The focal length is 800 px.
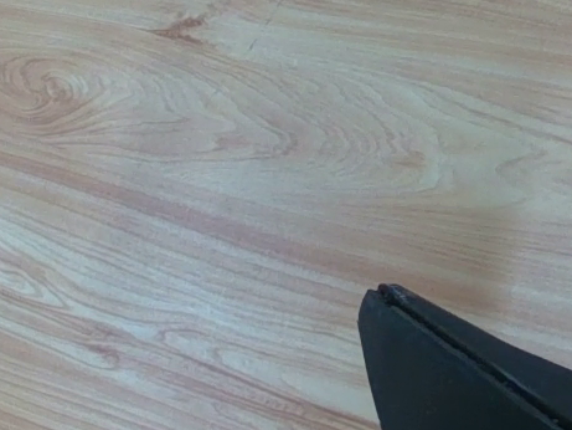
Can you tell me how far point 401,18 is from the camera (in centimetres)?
32.2

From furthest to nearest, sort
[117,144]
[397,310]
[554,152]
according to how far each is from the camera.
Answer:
[117,144]
[554,152]
[397,310]

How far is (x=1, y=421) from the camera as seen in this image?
0.353 m

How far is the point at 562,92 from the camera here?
311mm

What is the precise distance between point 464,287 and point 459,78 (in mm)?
78

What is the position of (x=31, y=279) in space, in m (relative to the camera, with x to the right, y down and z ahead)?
(-0.116, 0.029, 0.353)

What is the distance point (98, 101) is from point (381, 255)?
13.8cm

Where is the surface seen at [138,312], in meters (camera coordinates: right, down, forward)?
(-0.064, 0.042, 0.341)

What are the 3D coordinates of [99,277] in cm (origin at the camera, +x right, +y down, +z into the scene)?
(-8.2, 2.8, 34.5)

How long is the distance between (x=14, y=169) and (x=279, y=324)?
141 mm

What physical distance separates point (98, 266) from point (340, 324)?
0.107 metres

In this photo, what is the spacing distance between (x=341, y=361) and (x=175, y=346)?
0.069m

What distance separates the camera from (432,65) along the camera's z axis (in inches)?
12.58

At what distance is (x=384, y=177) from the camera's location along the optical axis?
322 mm

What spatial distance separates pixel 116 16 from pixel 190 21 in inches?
1.39

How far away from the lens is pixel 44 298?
351mm

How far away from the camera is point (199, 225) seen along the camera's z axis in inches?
13.25

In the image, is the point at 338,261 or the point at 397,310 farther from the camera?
the point at 338,261

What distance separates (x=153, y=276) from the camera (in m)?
0.340

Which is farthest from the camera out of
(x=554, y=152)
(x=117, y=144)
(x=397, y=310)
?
(x=117, y=144)

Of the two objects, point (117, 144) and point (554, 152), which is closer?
point (554, 152)

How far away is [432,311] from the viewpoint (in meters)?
0.128
